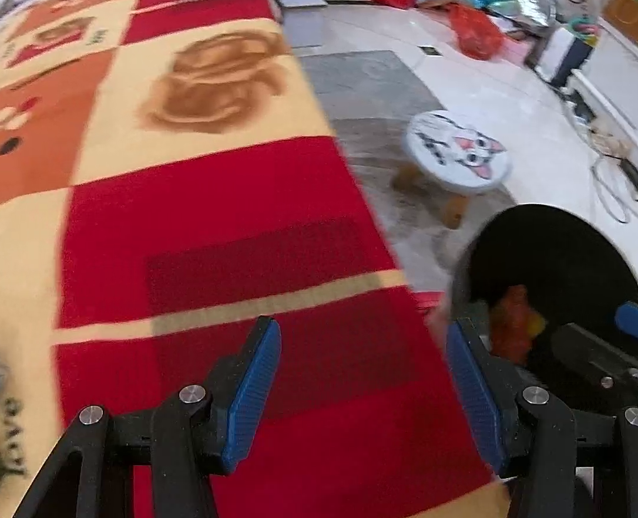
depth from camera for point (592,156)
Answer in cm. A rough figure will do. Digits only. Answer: 108
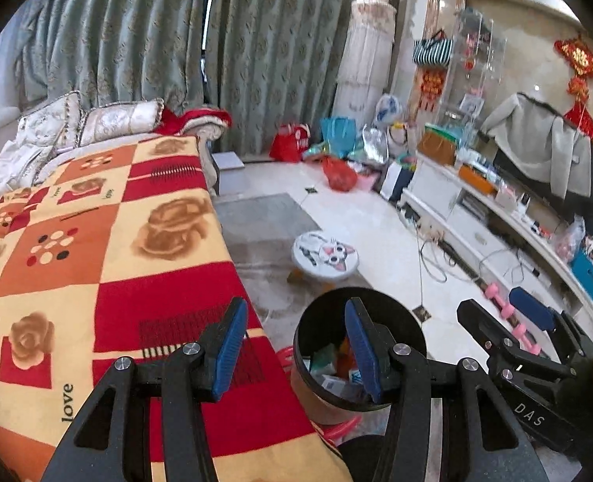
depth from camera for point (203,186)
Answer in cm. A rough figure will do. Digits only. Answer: 56
